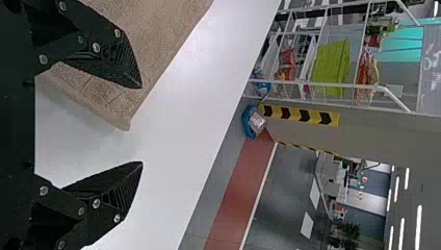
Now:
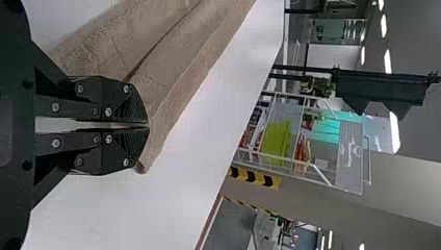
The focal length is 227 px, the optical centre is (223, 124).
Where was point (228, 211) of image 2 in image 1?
[285, 156]
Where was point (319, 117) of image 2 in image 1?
[391, 26]
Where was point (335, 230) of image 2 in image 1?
[415, 167]
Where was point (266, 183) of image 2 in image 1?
[323, 121]
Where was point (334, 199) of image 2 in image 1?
[414, 130]
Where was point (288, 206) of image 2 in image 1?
[352, 145]
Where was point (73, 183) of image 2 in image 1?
out of view
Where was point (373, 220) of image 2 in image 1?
out of view
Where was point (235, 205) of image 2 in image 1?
[292, 149]
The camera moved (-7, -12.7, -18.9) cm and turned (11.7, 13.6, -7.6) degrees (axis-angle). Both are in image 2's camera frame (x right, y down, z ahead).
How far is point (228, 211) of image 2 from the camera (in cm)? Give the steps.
Same point in image 1: (285, 156)
Lens distortion: small
Corrected for the turn = (285, 156) rotated by (-11.7, -13.6, 7.6) degrees = (223, 208)
Shift in x = 223 - 228 = -5 px, too small to triangulate
Depth ≈ 378.1 cm
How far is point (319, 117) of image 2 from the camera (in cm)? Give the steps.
Same point in image 1: (391, 26)
Lens distortion: small
Corrected for the turn = (391, 26) rotated by (-11.7, -13.6, 7.6) degrees = (319, 101)
Shift in y = 101 - 117 = -16 px
Pixels from centre = 101 - 124 = -23 px
Depth = (focal length * move down - pixels from centre * move ahead) / shift = (227 * (-12.7) - (-23) * (-18.9)) / (-16) = (-2882.9 - 434.7) / (-16) = -3317.6 / (-16) = 207.3 cm
